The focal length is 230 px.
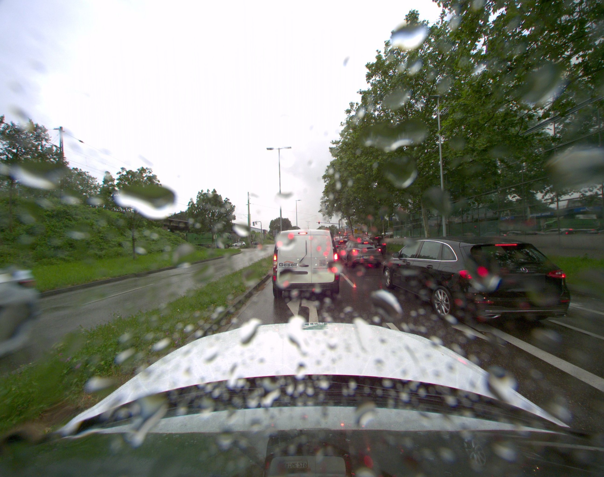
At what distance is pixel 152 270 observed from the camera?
14.0 metres

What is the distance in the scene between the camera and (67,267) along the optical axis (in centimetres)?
450

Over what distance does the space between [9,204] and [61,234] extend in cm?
517

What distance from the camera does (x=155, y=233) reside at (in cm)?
3058

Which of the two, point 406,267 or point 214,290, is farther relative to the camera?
point 214,290

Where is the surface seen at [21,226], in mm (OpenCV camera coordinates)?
(-21653, -806, 17173)

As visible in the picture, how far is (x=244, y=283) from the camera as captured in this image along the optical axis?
6972mm

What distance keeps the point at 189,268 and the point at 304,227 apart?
16.3 m

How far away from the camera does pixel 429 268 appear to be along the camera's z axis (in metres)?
4.51

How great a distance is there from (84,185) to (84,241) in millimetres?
64361

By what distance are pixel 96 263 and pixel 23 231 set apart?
5853mm

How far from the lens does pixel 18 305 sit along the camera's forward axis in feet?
11.6

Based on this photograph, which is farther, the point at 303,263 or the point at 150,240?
the point at 150,240

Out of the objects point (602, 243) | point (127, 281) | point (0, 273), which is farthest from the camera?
point (602, 243)

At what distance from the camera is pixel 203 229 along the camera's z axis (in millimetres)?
32098

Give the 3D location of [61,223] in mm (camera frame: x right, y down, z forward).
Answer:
(-21135, -1164, 19534)

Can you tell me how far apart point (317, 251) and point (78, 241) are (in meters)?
23.0

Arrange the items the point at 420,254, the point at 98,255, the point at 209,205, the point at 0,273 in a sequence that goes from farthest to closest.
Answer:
1. the point at 209,205
2. the point at 98,255
3. the point at 420,254
4. the point at 0,273

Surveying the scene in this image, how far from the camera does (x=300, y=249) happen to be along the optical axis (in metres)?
5.62

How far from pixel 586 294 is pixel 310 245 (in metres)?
7.48

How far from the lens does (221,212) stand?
31.0 metres

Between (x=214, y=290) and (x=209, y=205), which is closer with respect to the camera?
(x=214, y=290)

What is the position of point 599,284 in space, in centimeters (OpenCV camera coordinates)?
(780, 125, 600)
